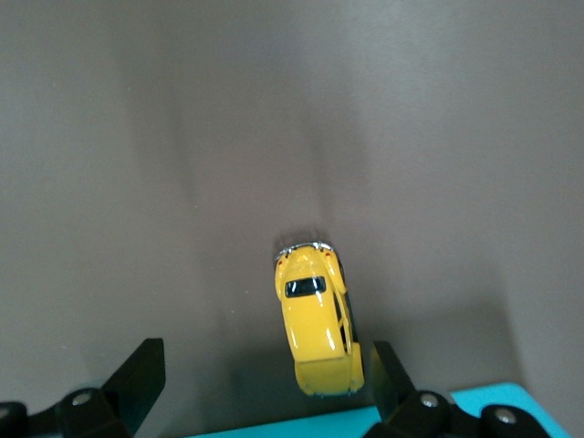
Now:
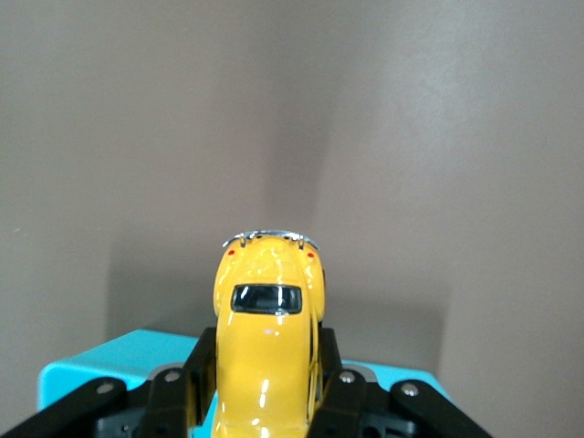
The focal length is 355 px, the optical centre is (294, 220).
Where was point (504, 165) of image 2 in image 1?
[506, 73]
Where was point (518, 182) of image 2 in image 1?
[535, 86]
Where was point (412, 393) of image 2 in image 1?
on the gripper
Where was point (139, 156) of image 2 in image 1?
[79, 249]
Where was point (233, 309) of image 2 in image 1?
moved
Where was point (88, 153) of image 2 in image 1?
[27, 268]
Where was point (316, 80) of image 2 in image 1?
[228, 75]
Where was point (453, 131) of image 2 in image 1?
[422, 59]
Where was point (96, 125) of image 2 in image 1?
[21, 234]
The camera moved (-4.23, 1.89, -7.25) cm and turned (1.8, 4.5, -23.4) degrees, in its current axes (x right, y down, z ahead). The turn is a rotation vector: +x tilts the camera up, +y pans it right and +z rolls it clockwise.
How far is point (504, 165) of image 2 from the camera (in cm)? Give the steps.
In image 1: (506, 73)
Lens distortion: small
Corrected for the turn = (506, 73) rotated by (-1.8, -4.5, 23.4) degrees = (505, 177)
Disparity in y = 177 − 165 = 12 px
Pixels from centre = 177 − 220 = -43 px
Depth = (focal length × move down − pixels from centre × move ahead) ÷ disparity = (355 × 1.89 − (-43) × (-7.25)) ÷ 12 = (670.95 − 311.75) ÷ 12 = 359.2 ÷ 12 = 29.9 cm
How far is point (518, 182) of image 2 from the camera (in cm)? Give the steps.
In image 1: (535, 86)
Lens distortion: small
Corrected for the turn = (535, 86) rotated by (-1.8, -4.5, 23.4) degrees = (524, 199)
Disparity in y = 199 − 182 = 17 px
Pixels from centre = 199 − 220 = -21 px
Depth = (focal length × move down − pixels from centre × move ahead) ÷ disparity = (355 × 1.89 − (-21) × (-7.25)) ÷ 17 = (670.95 − 152.25) ÷ 17 = 518.7 ÷ 17 = 30.5 cm
